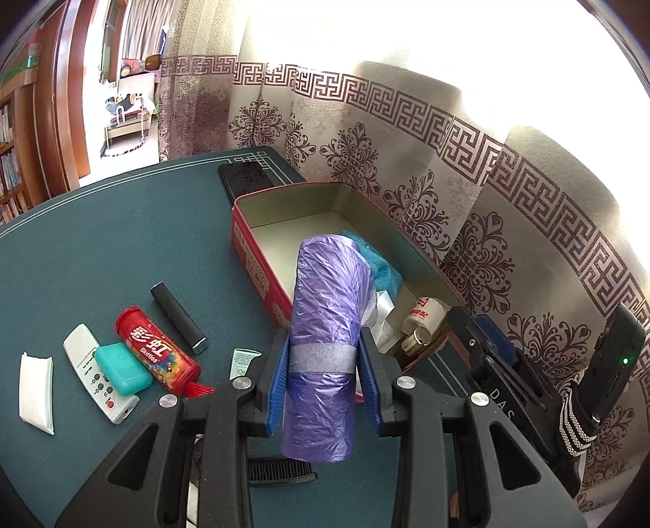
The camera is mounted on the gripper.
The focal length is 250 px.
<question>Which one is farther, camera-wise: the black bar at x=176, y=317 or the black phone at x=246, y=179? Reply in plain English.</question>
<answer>That's the black phone.</answer>
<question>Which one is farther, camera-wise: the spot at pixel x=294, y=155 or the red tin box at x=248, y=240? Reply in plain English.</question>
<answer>That's the spot at pixel x=294, y=155.</answer>
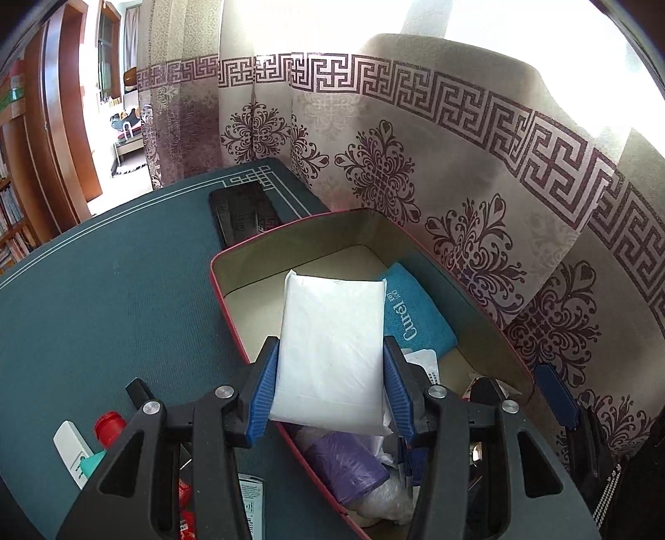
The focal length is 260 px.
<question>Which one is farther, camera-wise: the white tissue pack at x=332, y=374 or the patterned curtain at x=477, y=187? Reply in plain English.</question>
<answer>That's the patterned curtain.</answer>
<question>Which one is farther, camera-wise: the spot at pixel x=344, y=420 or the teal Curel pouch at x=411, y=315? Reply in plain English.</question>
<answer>That's the teal Curel pouch at x=411, y=315.</answer>
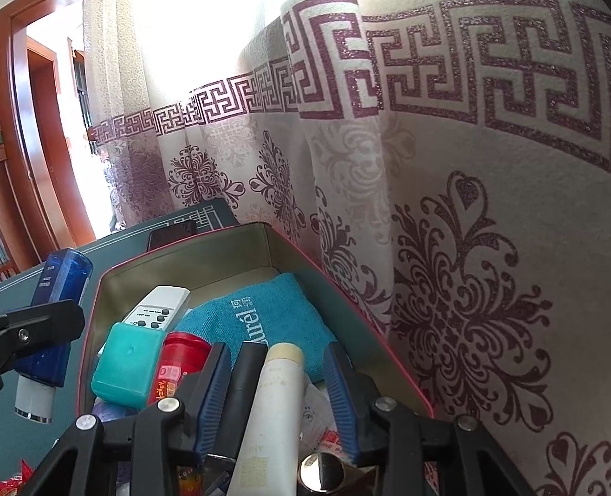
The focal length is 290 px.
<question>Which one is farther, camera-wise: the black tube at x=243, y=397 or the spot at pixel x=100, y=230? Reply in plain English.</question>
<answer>That's the spot at pixel x=100, y=230.</answer>
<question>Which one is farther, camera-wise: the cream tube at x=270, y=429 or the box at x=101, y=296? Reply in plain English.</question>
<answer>That's the box.</answer>
